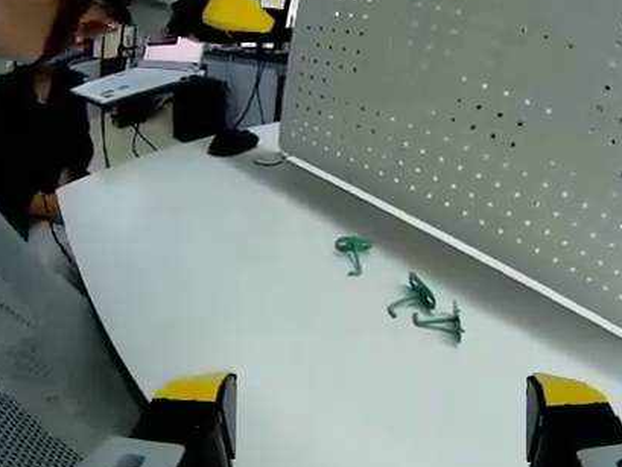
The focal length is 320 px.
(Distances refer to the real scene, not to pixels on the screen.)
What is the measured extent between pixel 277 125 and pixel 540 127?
22.84 inches

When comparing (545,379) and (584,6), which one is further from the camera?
(584,6)

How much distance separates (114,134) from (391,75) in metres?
3.123

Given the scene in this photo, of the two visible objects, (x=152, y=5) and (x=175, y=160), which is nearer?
(x=152, y=5)

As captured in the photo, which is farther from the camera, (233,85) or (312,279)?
(233,85)

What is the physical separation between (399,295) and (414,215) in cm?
14.8

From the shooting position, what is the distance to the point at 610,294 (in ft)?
0.813

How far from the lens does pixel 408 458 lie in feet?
0.569

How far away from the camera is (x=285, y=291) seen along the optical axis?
0.304m

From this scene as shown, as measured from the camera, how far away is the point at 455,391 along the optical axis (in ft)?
0.715

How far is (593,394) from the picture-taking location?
6.1 centimetres

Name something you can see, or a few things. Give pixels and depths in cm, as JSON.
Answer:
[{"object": "loose green hooks", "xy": [420, 295], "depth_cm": 30.1}, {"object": "white table", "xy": [206, 250], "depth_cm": 34.2}]

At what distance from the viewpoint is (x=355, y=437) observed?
189mm

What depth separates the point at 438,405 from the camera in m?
0.208

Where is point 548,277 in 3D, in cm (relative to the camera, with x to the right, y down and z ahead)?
(28.0, 5.6, 30.5)

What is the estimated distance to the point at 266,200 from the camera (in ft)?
1.450

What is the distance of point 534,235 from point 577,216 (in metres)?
0.058

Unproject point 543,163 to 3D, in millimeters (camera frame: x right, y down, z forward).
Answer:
(243, -76, 270)
